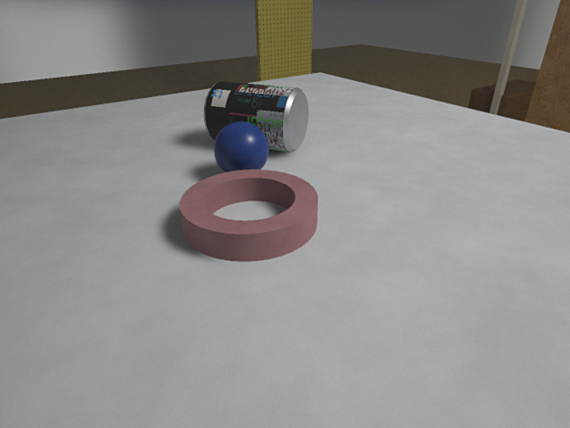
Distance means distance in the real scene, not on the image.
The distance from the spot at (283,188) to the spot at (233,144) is 72 mm.
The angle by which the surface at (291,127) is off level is 90 deg.
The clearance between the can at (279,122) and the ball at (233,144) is 23 mm.
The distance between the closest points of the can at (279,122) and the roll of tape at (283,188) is 81 mm.
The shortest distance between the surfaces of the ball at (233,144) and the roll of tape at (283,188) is 14 mm.
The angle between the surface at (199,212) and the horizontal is 0 deg.
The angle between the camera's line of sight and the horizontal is 30 deg.
